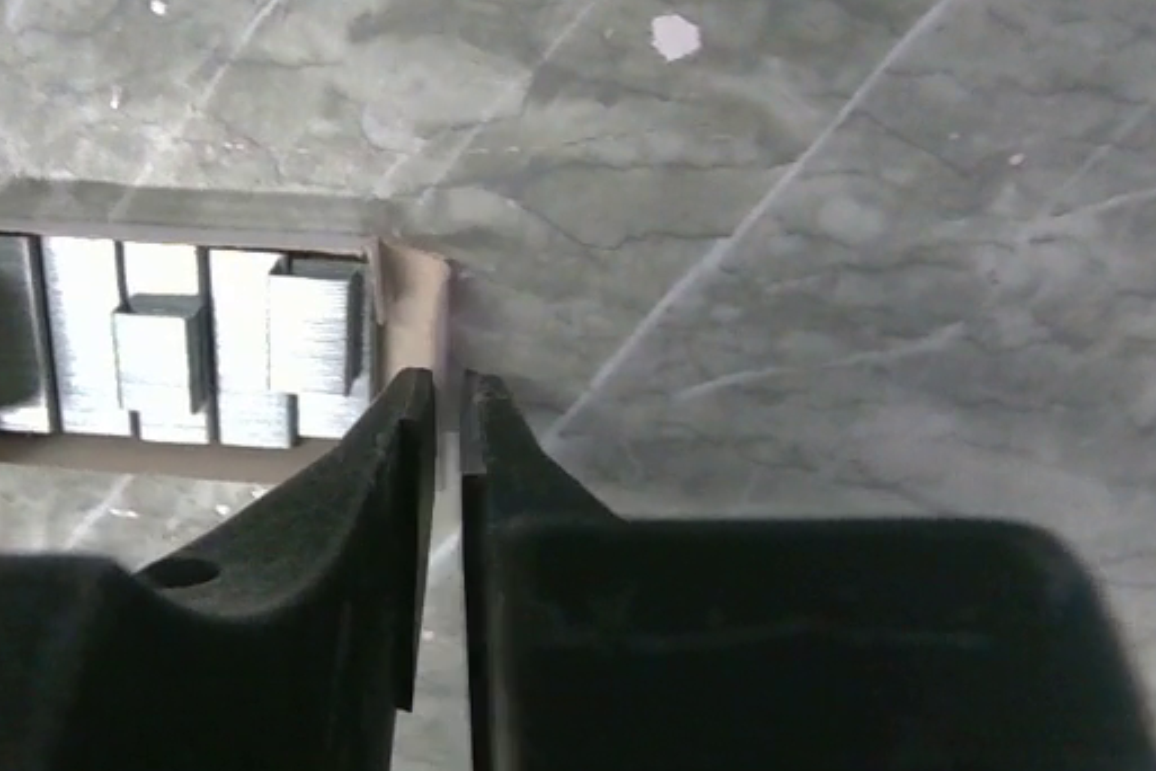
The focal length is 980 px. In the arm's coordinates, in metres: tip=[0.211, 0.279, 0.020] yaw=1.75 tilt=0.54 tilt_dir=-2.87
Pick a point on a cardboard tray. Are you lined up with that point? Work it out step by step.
Cardboard tray: pixel (408, 305)
Where the gripper would land: (455, 371)
Offset right in the image ≈ -0.007 m
Offset up in the image ≈ 0.011 m
Image right, in the arm's axes = (cos(yaw), sin(yaw)) = (cos(1.75), sin(1.75)) = (-0.178, 0.984)
Image up, in the arm's axes = (-sin(yaw), cos(yaw)) = (-0.984, -0.178)
Move = offset right · image right + offset up · image up = -0.007 · (-0.178, 0.984) + 0.011 · (-0.984, -0.178) = (-0.010, -0.009) m
Target = tip + move = (0.211, 0.279) + (-0.010, -0.009) = (0.201, 0.270) m
Length of the move = √((-0.010)² + (-0.009)²) = 0.013 m
Lined up (within 0.02 m)? 0.013 < 0.02, so yes
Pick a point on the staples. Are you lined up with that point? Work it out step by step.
Staples: pixel (167, 332)
Where the gripper would land: (455, 371)
Offset right in the image ≈ -0.045 m
Offset up in the image ≈ 0.007 m
Image right, in the arm's axes = (cos(yaw), sin(yaw)) = (cos(1.75), sin(1.75)) = (-0.178, 0.984)
Image up, in the arm's axes = (-sin(yaw), cos(yaw)) = (-0.984, -0.178)
Move = offset right · image right + offset up · image up = -0.045 · (-0.178, 0.984) + 0.007 · (-0.984, -0.178) = (0.001, -0.046) m
Target = tip + move = (0.211, 0.279) + (0.001, -0.046) = (0.212, 0.233) m
Length of the move = √(0.001² + (-0.046)²) = 0.046 m
Lined up (within 0.02 m)? 0.046 ≥ 0.02, so no
